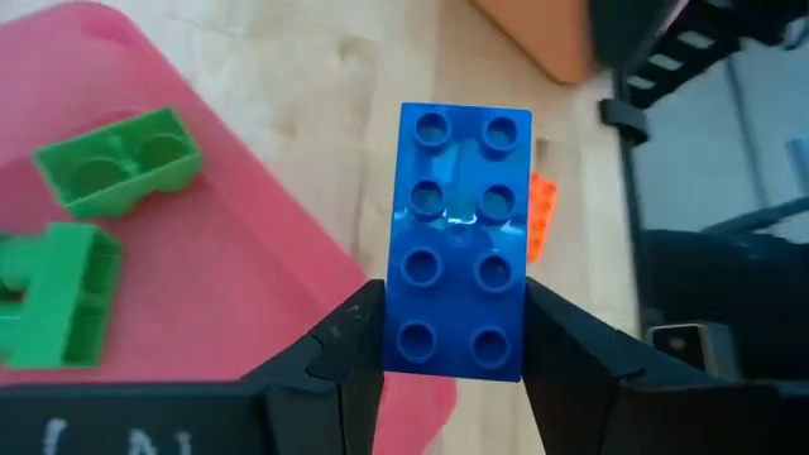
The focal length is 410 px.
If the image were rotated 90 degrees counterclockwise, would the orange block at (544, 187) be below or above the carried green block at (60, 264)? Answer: Above
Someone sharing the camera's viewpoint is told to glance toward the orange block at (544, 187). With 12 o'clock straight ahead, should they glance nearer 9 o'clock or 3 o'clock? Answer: 3 o'clock
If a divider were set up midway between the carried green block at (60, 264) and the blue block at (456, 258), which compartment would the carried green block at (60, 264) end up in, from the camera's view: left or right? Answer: Left
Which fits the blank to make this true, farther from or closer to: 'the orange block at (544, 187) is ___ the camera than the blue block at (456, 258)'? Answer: Farther from
